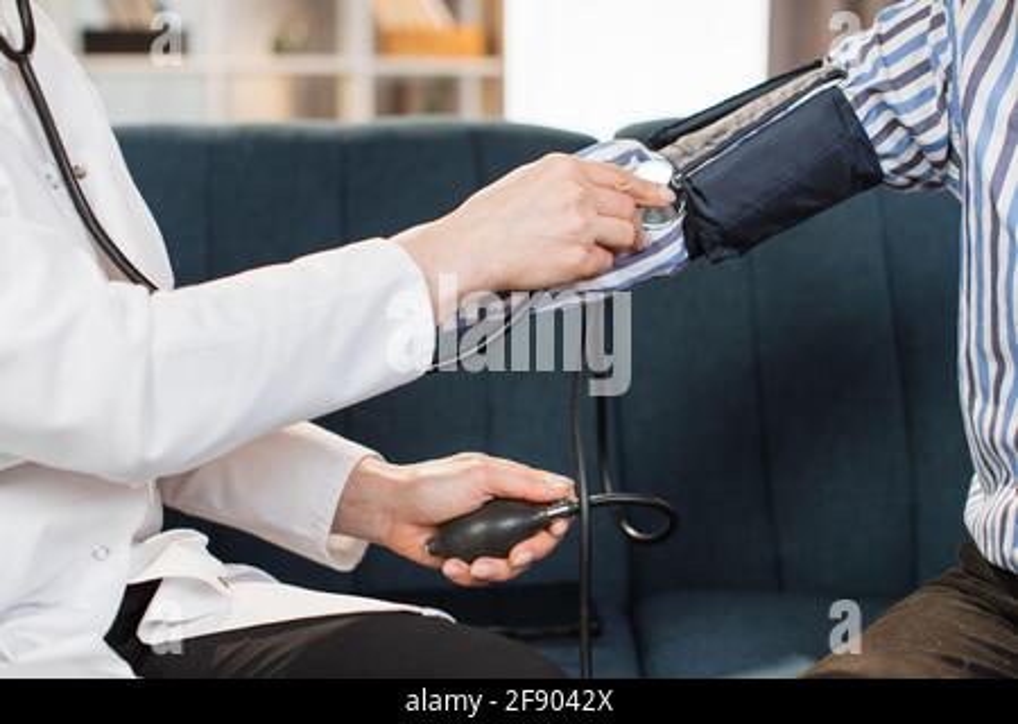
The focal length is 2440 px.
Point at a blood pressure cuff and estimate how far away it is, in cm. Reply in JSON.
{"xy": [768, 161], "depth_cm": 172.9}
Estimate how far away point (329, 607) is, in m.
1.560
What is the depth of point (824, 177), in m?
1.749
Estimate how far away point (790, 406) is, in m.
2.250
